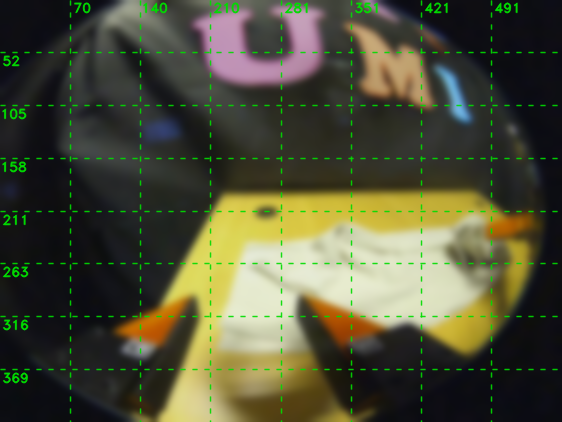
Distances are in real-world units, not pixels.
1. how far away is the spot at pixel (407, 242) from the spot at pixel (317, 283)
8.5 in
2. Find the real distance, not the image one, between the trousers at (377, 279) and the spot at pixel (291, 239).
7.3 in
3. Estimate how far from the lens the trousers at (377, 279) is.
10.0 in
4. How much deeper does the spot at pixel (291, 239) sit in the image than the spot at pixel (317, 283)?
4.8 in
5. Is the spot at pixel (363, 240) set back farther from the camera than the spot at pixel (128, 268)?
no
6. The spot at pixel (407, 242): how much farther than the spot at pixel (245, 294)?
2.9 in
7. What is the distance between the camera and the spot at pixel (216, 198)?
21.9 in
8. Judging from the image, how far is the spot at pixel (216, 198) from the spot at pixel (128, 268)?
17.1 in
